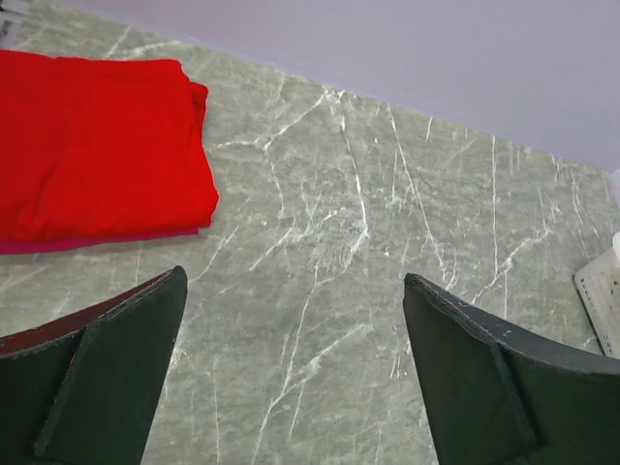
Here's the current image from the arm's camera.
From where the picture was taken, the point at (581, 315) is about 24.6 inches away.
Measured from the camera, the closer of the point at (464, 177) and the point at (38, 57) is the point at (38, 57).
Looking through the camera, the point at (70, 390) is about 3.1 inches away.
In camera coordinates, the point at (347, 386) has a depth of 17.0 inches.
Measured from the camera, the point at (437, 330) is 4.3 inches away.
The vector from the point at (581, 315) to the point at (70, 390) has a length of 29.5 inches.
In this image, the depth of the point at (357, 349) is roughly 17.9 inches.
